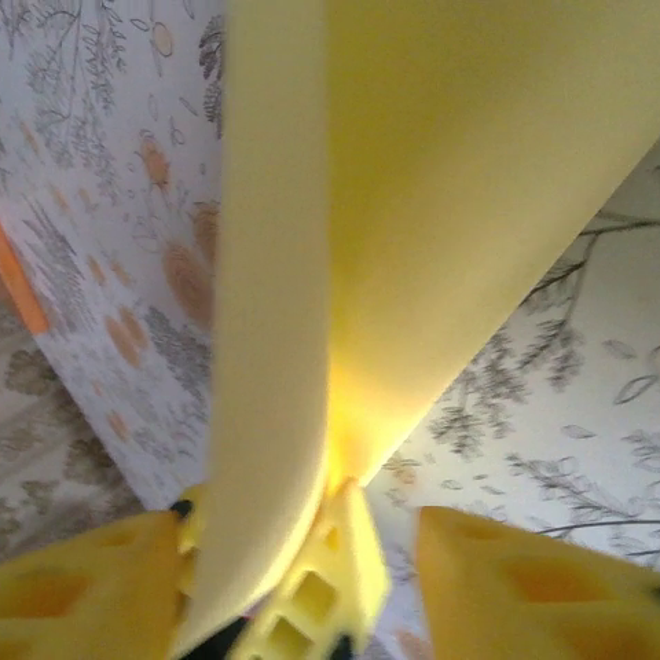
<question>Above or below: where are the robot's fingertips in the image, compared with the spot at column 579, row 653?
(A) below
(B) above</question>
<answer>(B)</answer>
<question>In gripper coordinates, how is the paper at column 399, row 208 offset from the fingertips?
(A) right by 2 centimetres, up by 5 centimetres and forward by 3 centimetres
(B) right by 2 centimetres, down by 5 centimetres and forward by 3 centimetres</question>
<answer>(A)</answer>
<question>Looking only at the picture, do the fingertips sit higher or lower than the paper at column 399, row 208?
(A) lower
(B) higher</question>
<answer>(A)</answer>
